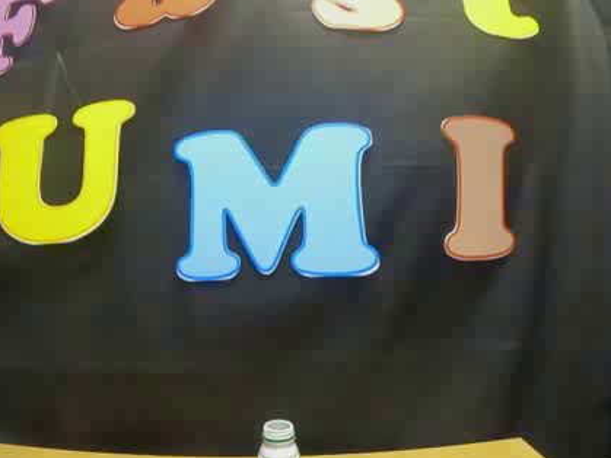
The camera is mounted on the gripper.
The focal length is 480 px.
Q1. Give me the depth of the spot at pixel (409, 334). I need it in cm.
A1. ~85.3 centimetres

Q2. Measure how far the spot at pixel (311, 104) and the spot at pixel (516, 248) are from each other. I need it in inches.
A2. ~20.1 inches

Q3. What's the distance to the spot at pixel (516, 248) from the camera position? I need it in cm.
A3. ~89.3 centimetres

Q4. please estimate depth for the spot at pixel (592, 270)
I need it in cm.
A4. ~83.5 centimetres

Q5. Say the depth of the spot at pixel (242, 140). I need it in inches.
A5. ~34.7 inches

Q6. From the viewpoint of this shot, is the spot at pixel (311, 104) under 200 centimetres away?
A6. yes

